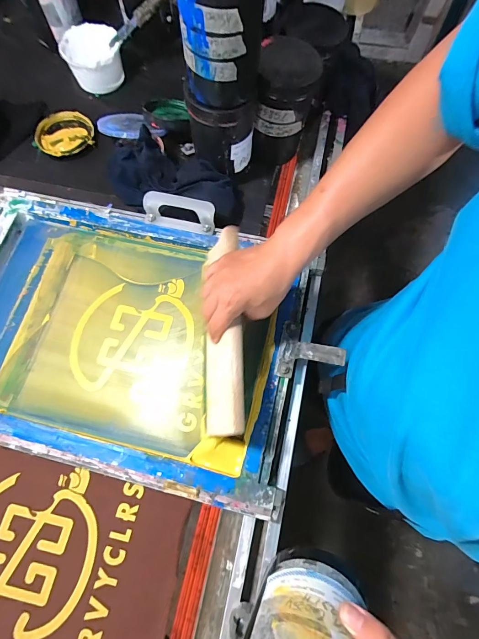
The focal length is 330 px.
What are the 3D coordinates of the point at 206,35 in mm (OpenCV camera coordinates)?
(-39, -336, 396)

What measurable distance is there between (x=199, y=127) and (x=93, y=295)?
1.042 ft

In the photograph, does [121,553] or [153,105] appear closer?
[121,553]

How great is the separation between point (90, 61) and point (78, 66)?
1.02 inches

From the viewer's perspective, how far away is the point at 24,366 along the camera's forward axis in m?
0.515

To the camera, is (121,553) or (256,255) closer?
(256,255)

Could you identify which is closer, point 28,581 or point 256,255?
point 256,255

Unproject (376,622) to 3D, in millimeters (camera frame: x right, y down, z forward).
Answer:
(103, 226, 250)

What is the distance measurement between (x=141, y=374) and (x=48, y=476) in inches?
7.40

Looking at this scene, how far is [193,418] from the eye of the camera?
1.591 ft

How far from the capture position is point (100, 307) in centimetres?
54.6

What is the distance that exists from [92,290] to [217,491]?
368 millimetres

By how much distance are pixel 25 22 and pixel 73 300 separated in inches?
27.66

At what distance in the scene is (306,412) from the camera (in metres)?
1.235

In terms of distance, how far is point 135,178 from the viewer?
0.617 m

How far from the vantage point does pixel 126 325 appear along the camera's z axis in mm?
537

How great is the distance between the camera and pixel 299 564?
11.95 inches

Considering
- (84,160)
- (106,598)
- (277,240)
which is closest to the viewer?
(277,240)

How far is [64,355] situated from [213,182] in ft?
1.240

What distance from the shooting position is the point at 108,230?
1.900ft

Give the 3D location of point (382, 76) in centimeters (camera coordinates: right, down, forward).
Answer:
(30.7, -52.0, 71.7)

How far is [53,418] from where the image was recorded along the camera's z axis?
489 millimetres

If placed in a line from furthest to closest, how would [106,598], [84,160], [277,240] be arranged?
[84,160] > [106,598] > [277,240]
